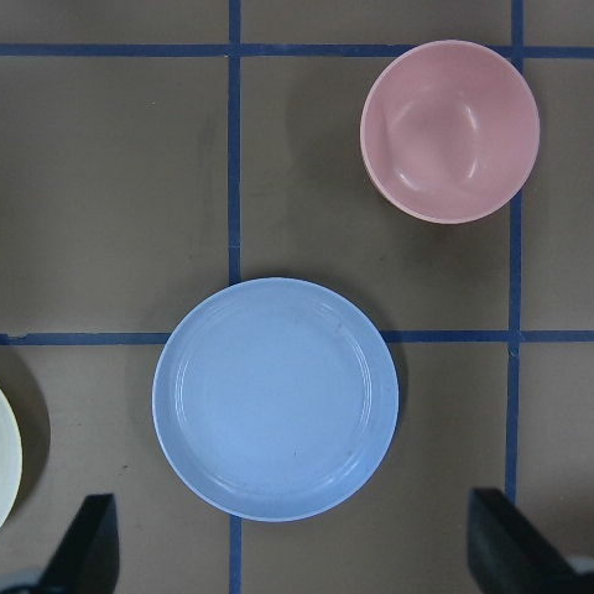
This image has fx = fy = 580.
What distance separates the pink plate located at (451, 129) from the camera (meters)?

Maybe 0.478 m.

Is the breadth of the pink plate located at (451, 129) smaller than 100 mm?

no

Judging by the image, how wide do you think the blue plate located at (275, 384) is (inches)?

It measures about 7.9 in.

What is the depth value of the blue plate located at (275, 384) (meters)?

I'd say 0.491 m.

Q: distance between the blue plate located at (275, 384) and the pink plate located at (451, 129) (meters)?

Straight line: 0.259 m.

